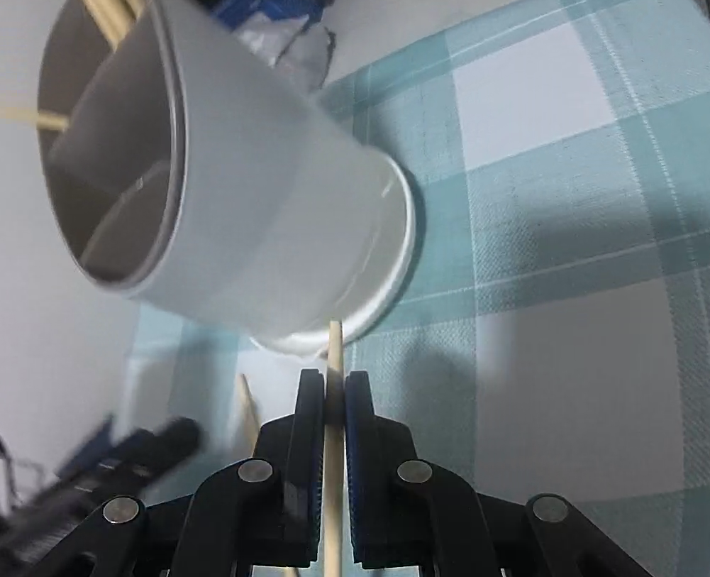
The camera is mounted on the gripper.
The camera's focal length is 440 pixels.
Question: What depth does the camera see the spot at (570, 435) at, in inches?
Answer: around 5.1 inches

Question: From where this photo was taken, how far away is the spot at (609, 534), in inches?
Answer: around 4.2 inches

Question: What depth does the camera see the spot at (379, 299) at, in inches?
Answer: around 7.1 inches

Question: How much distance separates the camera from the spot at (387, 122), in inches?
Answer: around 9.4 inches

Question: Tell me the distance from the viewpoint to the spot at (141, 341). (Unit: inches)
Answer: around 13.1 inches

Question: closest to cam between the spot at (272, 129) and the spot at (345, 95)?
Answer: the spot at (272, 129)

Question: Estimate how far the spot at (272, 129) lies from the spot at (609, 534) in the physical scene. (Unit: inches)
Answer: around 6.8 inches

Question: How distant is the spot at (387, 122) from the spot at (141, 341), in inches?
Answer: around 10.2 inches

